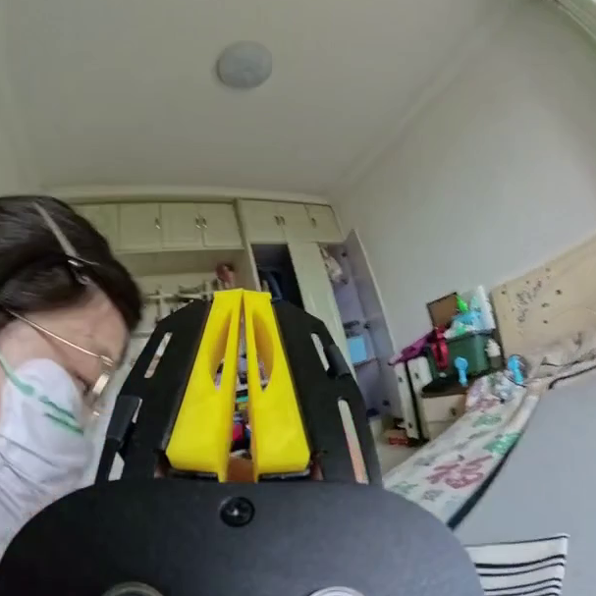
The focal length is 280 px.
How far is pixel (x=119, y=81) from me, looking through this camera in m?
about 1.43 meters
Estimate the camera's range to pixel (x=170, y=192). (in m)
about 2.68 meters
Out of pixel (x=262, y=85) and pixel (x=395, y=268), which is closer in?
pixel (x=262, y=85)
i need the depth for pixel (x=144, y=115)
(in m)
about 1.82 meters
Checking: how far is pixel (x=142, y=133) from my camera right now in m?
about 1.98 meters
